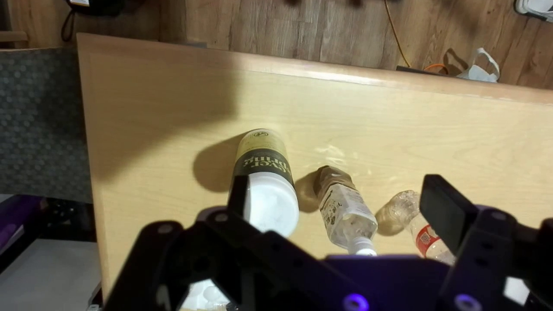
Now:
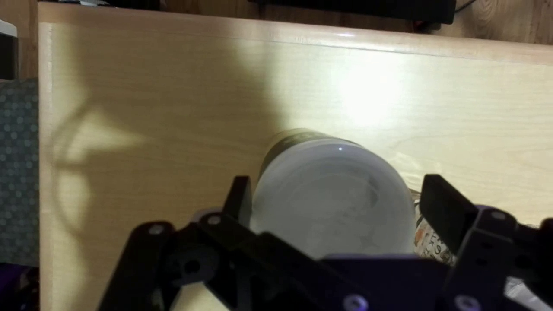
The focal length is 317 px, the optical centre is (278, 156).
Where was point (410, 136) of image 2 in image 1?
[338, 135]
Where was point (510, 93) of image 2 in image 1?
[405, 109]
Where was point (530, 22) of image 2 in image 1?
out of view
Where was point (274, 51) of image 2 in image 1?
[249, 77]
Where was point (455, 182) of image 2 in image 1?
[365, 164]
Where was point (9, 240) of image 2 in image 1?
[45, 181]
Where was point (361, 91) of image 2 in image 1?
[307, 105]
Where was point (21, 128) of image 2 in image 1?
[43, 94]
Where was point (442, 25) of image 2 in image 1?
out of view
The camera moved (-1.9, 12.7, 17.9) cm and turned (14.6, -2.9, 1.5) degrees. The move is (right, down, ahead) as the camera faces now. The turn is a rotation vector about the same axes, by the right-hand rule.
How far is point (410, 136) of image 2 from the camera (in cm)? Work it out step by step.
In image 1: (338, 135)
Lens distortion: small
With the camera's turn undone = (338, 135) rotated by (-14.6, 2.9, -1.5) degrees = (356, 215)
Parallax in y = 215 − 136 = 79 px
Pixels from centre = 215 − 156 = 59 px
Depth = (focal length × move down − pixels from centre × move ahead) / parallax = (317 × 12.7 − 59 × 17.9) / 79 = (4025.9 − 1056.1) / 79 = 2969.8 / 79 = 37.6 cm
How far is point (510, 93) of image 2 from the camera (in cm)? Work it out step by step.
In image 1: (405, 109)
Lens distortion: small
With the camera's turn undone = (405, 109) rotated by (-14.6, 2.9, -1.5) degrees = (423, 187)
Parallax in y = 187 − 93 = 94 px
Pixels from centre = 187 − 156 = 31 px
Depth = (focal length × move down − pixels from centre × move ahead) / parallax = (317 × 12.7 − 31 × 17.9) / 94 = (4025.9 − 554.9) / 94 = 3471 / 94 = 36.9 cm
